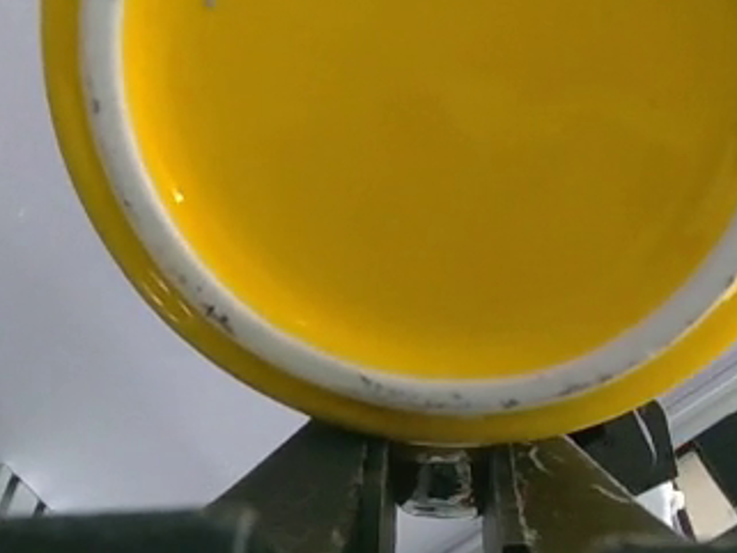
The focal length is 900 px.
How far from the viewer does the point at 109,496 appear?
0.736 meters

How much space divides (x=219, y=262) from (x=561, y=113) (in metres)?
0.038

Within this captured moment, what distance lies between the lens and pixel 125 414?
2.333ft

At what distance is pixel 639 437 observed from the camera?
1.110 ft

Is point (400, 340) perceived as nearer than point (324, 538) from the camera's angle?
No

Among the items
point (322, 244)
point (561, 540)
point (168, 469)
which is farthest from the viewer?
point (168, 469)

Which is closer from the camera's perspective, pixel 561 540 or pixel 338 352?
pixel 561 540

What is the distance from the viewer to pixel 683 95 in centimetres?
8.4

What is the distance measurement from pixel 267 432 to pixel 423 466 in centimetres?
64.1

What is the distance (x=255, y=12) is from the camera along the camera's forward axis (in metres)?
0.089

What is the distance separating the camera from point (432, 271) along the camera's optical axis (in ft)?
0.306

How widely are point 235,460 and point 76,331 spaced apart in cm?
16.4

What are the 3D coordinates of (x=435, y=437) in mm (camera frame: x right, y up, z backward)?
(7, -18, -99)

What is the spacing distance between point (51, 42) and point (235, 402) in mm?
648

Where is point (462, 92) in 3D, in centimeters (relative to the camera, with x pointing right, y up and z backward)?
(0.9, 1.8, -8.8)

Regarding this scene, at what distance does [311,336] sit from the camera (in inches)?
3.73

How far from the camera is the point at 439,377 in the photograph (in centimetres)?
9.4

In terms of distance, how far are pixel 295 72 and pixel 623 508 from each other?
0.053 m

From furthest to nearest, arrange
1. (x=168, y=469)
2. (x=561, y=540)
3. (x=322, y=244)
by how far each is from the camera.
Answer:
(x=168, y=469) → (x=322, y=244) → (x=561, y=540)

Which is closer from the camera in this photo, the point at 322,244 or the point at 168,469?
the point at 322,244

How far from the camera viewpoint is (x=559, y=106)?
0.087 m

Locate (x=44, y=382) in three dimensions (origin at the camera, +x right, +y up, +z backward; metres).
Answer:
(-0.239, -0.078, -0.690)
